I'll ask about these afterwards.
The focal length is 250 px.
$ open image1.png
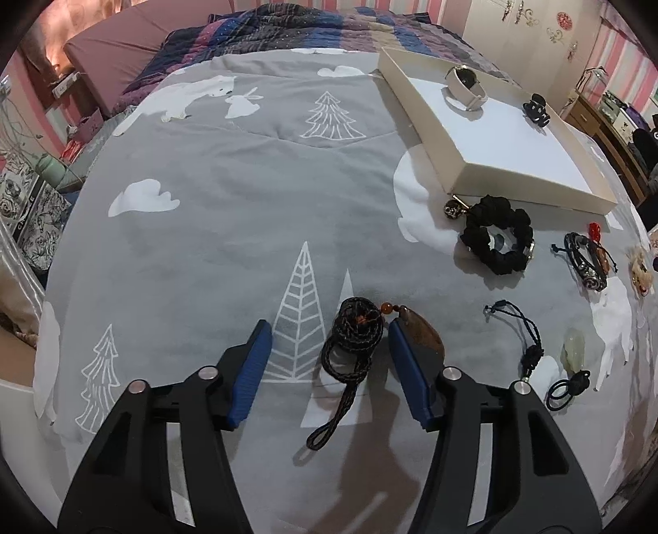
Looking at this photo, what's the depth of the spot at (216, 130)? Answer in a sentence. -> I'd say 19 centimeters.
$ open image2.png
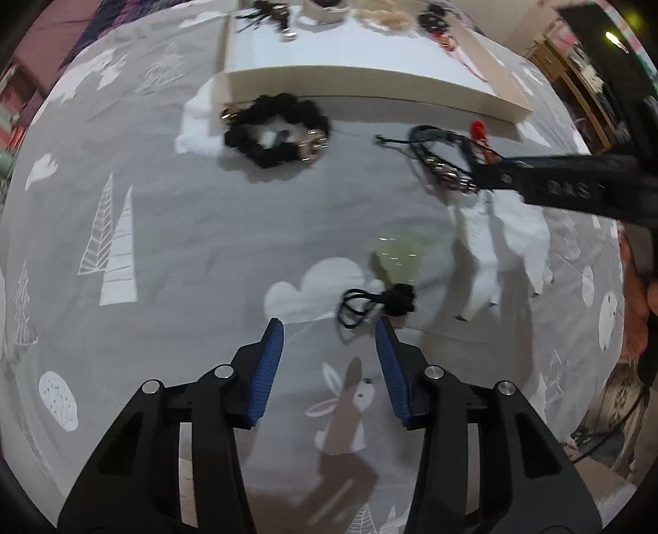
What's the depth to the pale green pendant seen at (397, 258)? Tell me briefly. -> 16 centimeters.
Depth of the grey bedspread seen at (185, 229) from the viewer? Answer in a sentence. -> Its depth is about 14 centimeters.
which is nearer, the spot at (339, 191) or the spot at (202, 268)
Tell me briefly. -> Going with the spot at (202, 268).
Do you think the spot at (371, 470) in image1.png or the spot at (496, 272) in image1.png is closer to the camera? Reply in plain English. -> The spot at (371, 470) in image1.png, by the look of it.
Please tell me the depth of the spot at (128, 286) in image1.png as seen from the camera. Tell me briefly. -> Maybe 13 centimeters.
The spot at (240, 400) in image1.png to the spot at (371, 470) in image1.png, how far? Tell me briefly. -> Roughly 8 centimeters.
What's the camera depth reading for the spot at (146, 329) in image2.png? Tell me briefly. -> Looks like 12 centimeters.
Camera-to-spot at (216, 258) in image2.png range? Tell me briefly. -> 14 centimeters or so.
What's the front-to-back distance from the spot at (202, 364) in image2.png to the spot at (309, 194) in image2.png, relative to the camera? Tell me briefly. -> Just about 3 centimeters.
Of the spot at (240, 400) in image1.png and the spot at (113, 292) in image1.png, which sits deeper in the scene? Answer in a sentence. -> The spot at (113, 292) in image1.png is deeper.
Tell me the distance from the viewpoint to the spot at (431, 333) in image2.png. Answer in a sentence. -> The spot at (431, 333) in image2.png sits about 15 centimeters away.
